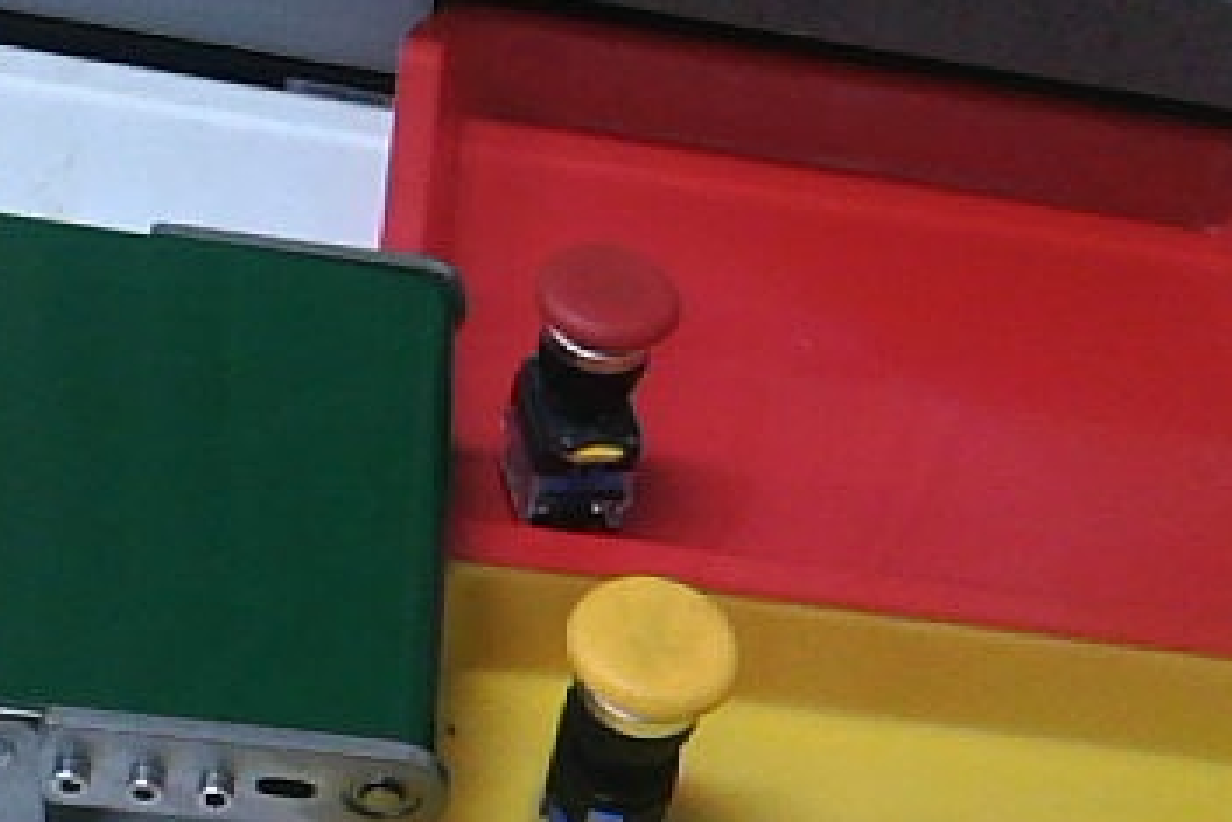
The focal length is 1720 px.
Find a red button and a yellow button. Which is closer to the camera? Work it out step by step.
Red button: at (607, 299), depth ~ 43.4 cm
Yellow button: at (645, 638), depth ~ 36.4 cm
Comparison: 36.4 < 43.4
Closer to the camera: yellow button
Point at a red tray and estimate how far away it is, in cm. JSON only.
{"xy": [1020, 362], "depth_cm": 56.7}
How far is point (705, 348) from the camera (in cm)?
54.7
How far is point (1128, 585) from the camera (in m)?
0.506
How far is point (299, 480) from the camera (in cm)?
38.7
